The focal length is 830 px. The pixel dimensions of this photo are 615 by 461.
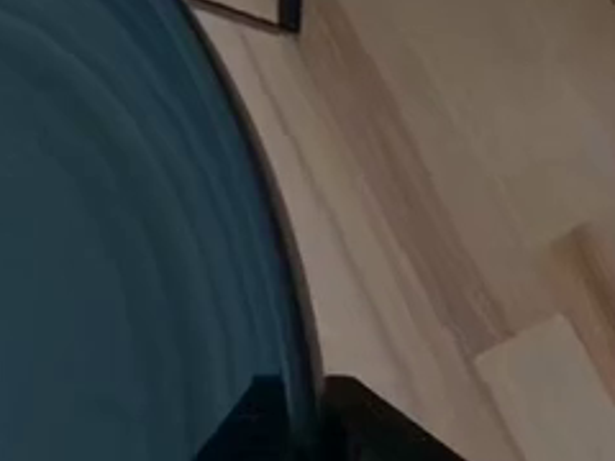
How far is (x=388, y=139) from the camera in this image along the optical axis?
0.369 meters

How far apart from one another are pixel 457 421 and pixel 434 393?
1.5 centimetres

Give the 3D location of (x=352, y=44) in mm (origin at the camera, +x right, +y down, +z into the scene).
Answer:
(19, -82, 377)

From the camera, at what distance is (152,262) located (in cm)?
12.4

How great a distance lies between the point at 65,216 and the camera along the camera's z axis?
13.3 cm

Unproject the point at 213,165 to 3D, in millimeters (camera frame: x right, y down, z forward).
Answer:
(-13, -9, 111)

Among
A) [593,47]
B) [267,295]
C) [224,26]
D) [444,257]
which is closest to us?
[267,295]

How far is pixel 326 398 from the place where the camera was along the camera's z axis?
96 millimetres

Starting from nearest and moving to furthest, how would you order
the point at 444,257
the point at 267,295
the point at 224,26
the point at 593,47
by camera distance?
the point at 267,295, the point at 593,47, the point at 444,257, the point at 224,26

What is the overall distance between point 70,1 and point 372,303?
26.9 cm

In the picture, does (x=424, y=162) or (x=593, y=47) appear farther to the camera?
(x=424, y=162)

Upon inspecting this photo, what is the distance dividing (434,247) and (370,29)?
10.0cm

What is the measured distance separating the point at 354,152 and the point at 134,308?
0.260 metres

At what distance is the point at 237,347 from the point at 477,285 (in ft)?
0.818

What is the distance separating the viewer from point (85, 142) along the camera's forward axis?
129 millimetres

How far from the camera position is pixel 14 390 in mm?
140

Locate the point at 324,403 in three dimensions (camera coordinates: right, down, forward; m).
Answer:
(0.002, 0.020, 0.095)

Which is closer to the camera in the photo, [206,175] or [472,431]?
[206,175]

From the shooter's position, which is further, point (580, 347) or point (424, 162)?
point (424, 162)

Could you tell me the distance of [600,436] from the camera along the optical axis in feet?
1.070

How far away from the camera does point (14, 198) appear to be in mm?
138

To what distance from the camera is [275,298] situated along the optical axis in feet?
0.328

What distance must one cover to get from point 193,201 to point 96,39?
2.9 cm
